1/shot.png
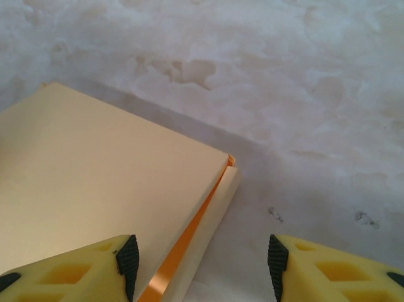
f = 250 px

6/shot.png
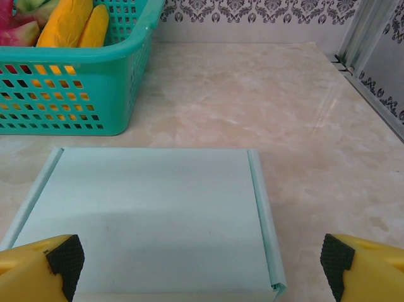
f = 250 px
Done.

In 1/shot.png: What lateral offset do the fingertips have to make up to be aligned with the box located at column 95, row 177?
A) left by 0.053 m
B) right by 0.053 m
A) left by 0.053 m

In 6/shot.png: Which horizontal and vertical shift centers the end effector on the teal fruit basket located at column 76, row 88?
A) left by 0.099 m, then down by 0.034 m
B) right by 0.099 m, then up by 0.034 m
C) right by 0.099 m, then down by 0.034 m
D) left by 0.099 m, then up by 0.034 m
D) left by 0.099 m, then up by 0.034 m

